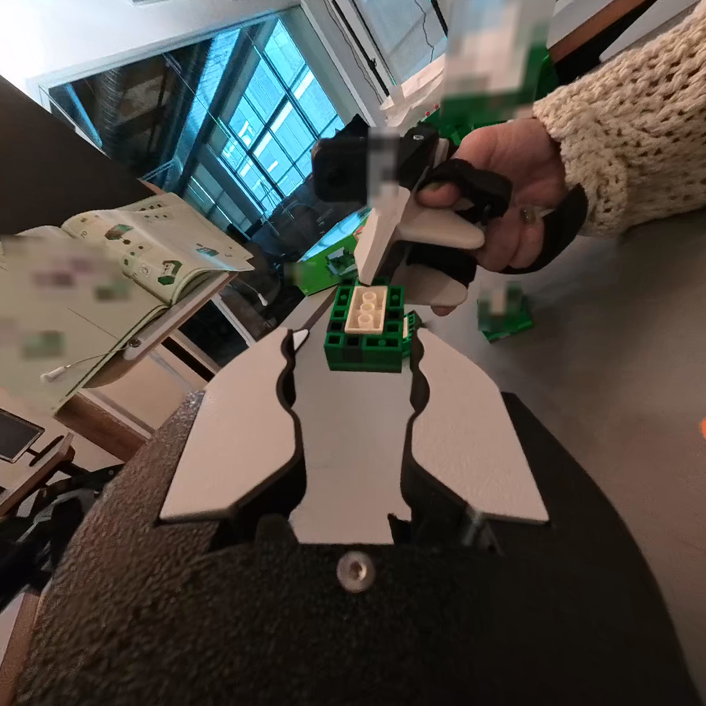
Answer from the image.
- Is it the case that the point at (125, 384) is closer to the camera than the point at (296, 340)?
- No.
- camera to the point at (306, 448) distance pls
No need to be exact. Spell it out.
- Twenty-nine centimetres.
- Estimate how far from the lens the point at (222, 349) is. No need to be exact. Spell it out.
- Three hundred ninety-eight centimetres.
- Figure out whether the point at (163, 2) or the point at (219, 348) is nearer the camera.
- The point at (163, 2).
